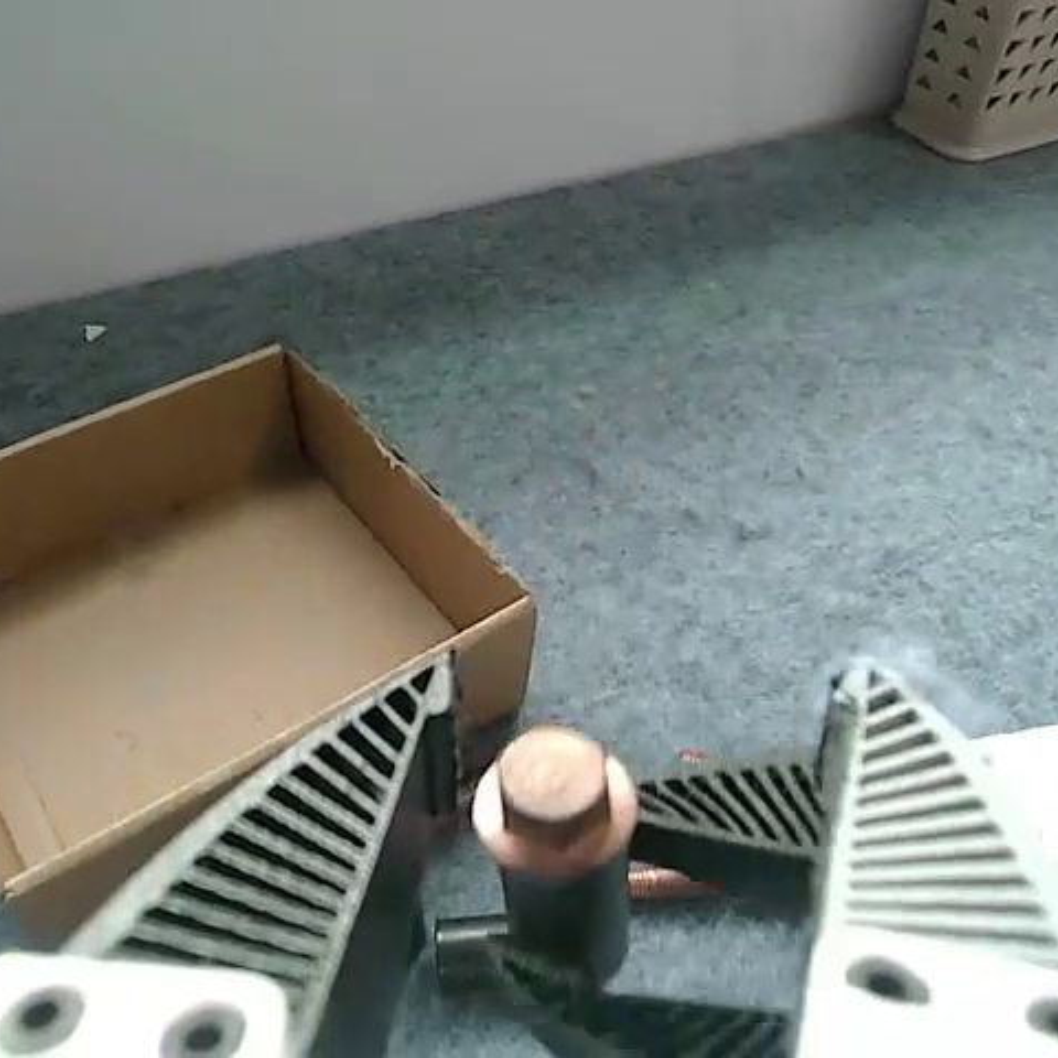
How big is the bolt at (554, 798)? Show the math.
Physical span ≈ 1.6 cm
Endpoints: (547, 725), (559, 848)
Apparent span = √((559 - 547)² + (848 - 725)²) = 124 px
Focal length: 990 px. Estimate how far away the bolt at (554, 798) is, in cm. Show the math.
Depth = focal length · physical span / apparent span = 990 · 1.6 / 124 = 12.8 cm
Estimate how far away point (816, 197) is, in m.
0.555
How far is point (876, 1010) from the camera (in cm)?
7.1
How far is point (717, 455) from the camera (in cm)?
40.8
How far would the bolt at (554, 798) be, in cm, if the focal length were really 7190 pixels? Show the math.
Depth = focal length · physical span / apparent span = 7190 · 1.6 / 124 = 92.8 cm
